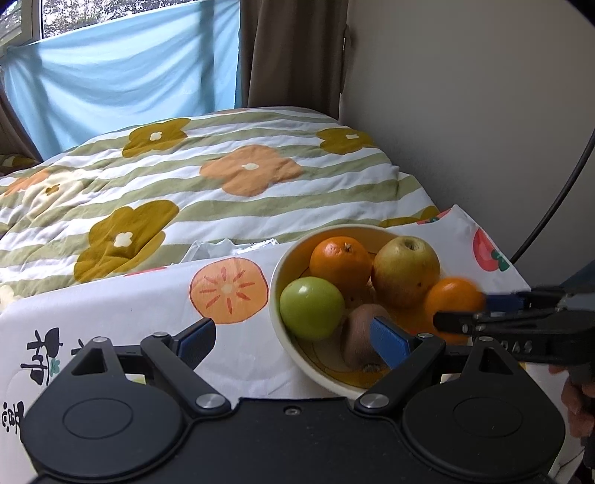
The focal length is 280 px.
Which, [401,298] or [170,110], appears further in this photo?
[170,110]

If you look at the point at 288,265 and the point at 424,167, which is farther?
the point at 424,167

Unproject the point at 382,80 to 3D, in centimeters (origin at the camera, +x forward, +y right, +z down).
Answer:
(96.2, 37.9, -75.2)

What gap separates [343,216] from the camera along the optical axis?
645mm

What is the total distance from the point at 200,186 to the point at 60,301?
519 millimetres

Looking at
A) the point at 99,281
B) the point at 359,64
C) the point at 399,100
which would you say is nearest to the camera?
the point at 99,281

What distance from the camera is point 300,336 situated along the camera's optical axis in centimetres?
22.0

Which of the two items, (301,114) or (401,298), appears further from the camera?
(301,114)

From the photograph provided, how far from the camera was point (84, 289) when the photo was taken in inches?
10.32

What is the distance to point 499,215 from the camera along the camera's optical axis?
0.677m

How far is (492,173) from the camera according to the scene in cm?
65.9

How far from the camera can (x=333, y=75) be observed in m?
1.166

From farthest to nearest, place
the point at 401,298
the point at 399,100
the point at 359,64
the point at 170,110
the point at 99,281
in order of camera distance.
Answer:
1. the point at 170,110
2. the point at 359,64
3. the point at 399,100
4. the point at 99,281
5. the point at 401,298

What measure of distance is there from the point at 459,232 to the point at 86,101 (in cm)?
160.8

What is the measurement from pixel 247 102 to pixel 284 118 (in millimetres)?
377

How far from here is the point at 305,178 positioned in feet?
2.526

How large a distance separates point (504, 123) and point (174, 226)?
3.064 ft

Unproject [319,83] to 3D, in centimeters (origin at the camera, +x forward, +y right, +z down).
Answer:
(123.1, 14.1, -90.6)

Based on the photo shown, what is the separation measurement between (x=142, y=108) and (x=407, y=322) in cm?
149.8

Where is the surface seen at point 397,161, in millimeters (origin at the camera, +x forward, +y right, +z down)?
(1059, 440, -404)

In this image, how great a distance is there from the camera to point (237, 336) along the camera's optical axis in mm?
248

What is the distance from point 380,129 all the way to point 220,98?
851 mm

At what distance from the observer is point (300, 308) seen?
0.715 ft
